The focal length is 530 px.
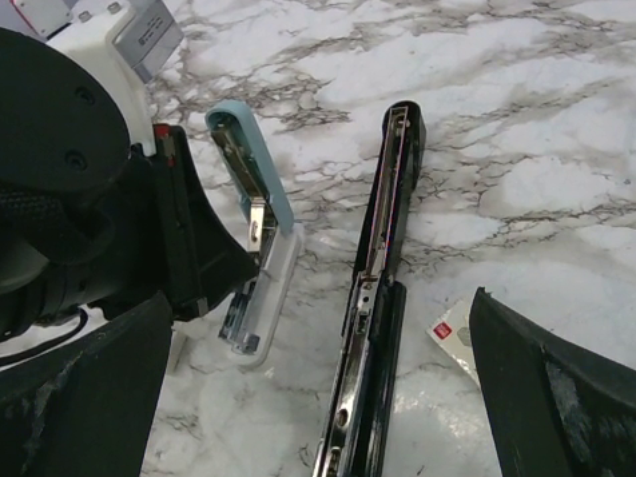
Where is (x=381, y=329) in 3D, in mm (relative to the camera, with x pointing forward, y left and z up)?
(313, -38, -54)

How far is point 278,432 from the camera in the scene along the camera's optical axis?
0.33 metres

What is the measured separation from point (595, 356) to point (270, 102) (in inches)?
17.05

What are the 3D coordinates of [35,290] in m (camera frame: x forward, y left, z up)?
(0.198, 0.105, -0.019)

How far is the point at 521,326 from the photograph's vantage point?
11.4cm

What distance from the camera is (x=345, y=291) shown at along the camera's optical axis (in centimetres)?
35.9

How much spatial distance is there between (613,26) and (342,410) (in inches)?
13.22

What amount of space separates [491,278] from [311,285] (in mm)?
124

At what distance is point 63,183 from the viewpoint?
0.455 feet

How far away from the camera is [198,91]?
0.55 m

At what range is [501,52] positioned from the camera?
1.335 ft

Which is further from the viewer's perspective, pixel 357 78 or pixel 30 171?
pixel 357 78

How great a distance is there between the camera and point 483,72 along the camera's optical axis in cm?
40.5

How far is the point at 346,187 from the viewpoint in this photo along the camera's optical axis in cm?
40.4

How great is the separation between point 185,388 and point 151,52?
0.23 m

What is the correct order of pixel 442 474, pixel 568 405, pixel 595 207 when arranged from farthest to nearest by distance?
pixel 595 207
pixel 442 474
pixel 568 405

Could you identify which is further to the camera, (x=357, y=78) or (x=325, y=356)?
(x=357, y=78)

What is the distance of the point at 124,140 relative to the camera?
0.531ft

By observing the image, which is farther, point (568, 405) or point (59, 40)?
point (59, 40)

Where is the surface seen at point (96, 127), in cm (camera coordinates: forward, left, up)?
(15.6, 6.5, 3.2)

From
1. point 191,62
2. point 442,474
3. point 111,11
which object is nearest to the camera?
point 111,11

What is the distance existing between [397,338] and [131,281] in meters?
0.16
